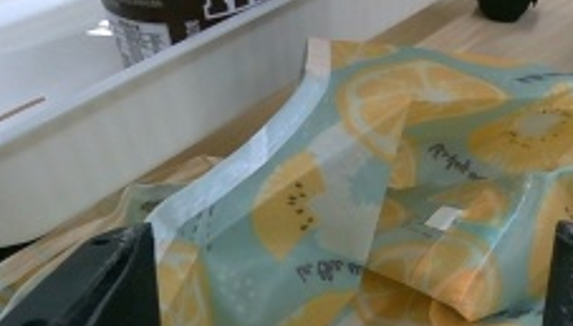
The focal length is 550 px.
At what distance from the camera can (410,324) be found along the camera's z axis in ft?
0.55

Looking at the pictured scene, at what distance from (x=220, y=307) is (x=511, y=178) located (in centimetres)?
10.1

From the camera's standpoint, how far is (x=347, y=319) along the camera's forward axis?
6.64 inches

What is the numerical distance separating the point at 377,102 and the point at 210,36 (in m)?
0.06

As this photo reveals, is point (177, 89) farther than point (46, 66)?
No

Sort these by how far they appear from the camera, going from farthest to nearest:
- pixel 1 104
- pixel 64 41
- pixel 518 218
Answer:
pixel 64 41
pixel 1 104
pixel 518 218

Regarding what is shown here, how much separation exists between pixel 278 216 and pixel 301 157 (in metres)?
0.02

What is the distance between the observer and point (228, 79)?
18.7 cm

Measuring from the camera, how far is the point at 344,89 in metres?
0.15

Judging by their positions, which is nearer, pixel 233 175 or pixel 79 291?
pixel 79 291

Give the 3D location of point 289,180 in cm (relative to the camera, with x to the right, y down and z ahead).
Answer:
(0.1, 0.5, 13.5)

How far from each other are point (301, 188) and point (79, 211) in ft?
0.23

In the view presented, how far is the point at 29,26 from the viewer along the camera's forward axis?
28.7cm

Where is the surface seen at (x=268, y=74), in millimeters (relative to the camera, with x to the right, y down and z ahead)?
(-6, -31, 200)

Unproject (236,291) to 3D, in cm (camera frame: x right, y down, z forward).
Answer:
(-1.2, 3.1, 13.2)

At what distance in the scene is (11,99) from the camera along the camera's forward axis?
0.786 ft

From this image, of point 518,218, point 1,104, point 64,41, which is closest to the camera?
point 518,218

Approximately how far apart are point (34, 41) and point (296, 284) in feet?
0.67

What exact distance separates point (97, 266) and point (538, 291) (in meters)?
0.14

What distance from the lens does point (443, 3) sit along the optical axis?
35.4cm

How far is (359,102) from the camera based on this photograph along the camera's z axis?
0.494 ft

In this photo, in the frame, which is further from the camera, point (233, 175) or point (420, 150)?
point (420, 150)

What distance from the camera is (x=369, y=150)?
144 mm
